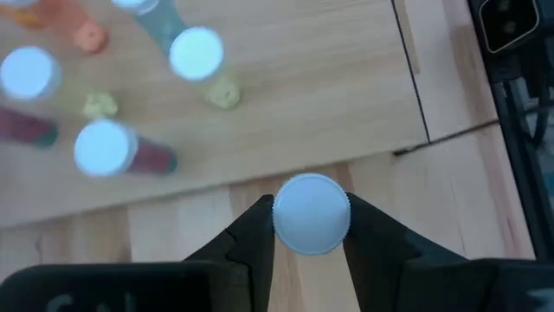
### Would a leftward sideways sweep of the gripper, in the camera's view, be the direction that could clip the small round bottle at x=196, y=56?
yes

### Which is horizontally closer to the image's right edge, the white bottle cap at x=312, y=203 or the small round bottle at x=196, y=56?
the white bottle cap

### Consider two claims. First: the white bottle cap at x=312, y=203 is farther from the lens than the small round bottle at x=196, y=56. Second: the small round bottle at x=196, y=56 is farther from the lens than the white bottle cap at x=312, y=203. Which one is correct, the second claim or the first claim?
the second claim

### Lowering the maximum range of a depth filter until one of the small round bottle at x=196, y=56 or the white bottle cap at x=312, y=203 is dropped, which goes first?
the small round bottle

